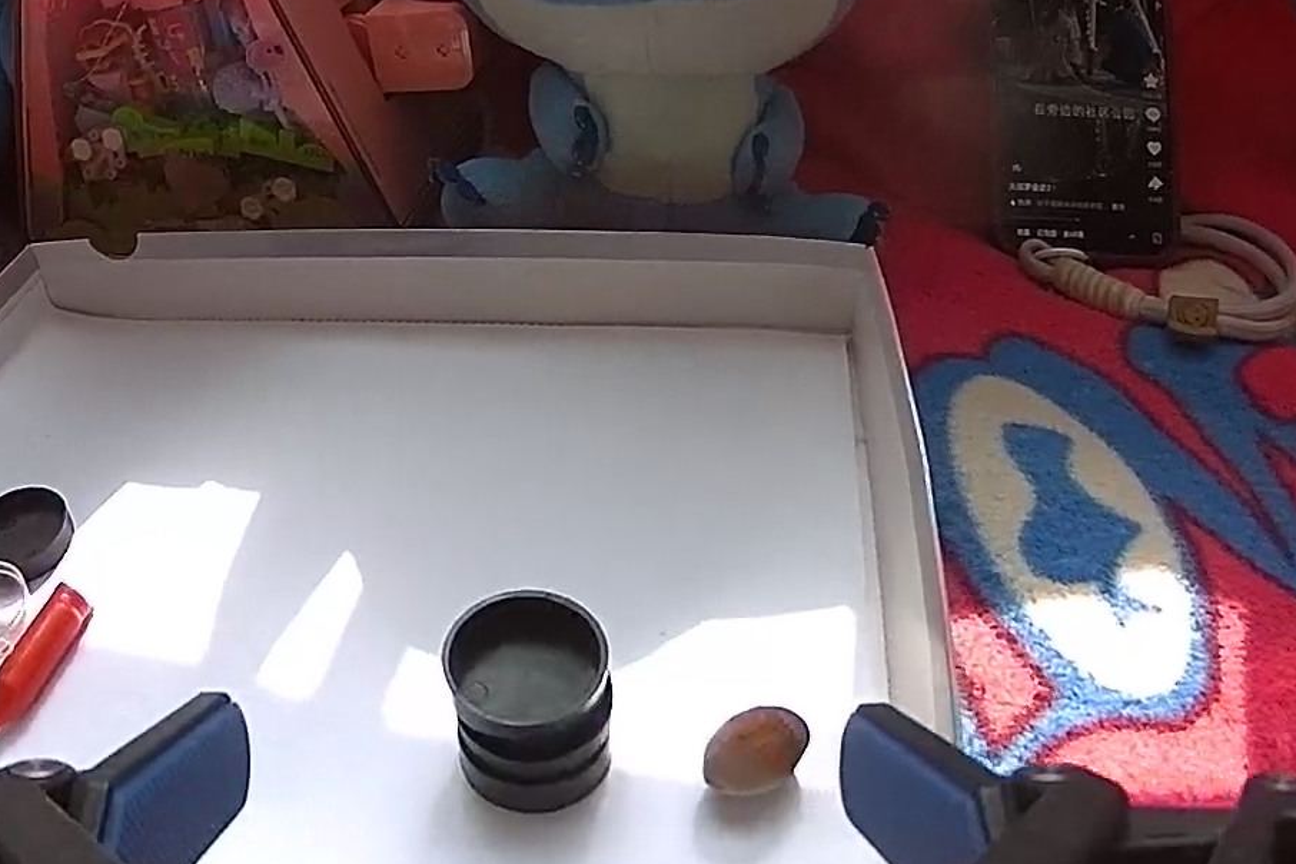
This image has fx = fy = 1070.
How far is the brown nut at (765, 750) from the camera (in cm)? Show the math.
Real size ≈ 2.1 cm
Endpoints: (705, 750), (806, 750)
Size in pixels = 806 - 705 = 101 px
Depth = focal length * real size / size in pixels = 1070 * 2.1 / 101 = 22.2 cm
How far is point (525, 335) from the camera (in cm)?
34.3
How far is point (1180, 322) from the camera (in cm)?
32.1
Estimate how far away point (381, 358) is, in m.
0.341
